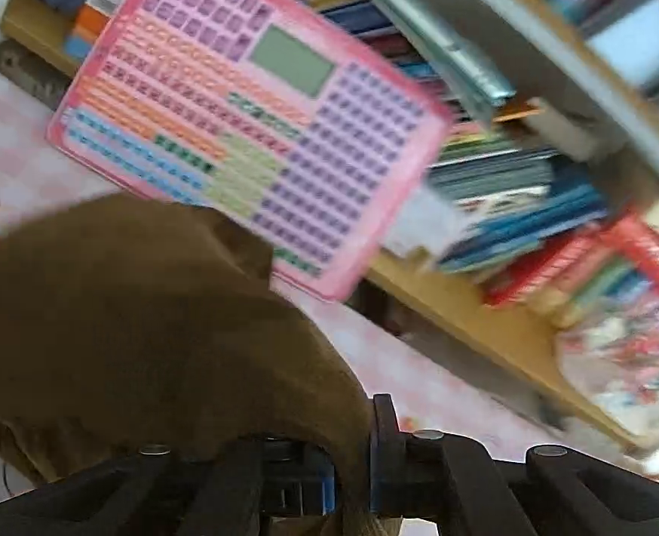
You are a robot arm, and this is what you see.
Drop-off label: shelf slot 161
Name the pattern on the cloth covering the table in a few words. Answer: Pink and white checks
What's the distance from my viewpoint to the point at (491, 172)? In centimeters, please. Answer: 55.0
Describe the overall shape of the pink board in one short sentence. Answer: It is a flat rectangle with rounded corners.
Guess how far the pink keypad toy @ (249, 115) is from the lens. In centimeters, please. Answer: 47.1
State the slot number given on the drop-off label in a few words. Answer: Shelf slot 161
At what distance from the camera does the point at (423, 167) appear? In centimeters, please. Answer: 51.1
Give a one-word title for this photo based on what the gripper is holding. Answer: Fabric
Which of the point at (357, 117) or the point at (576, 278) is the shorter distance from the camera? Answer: point at (357, 117)
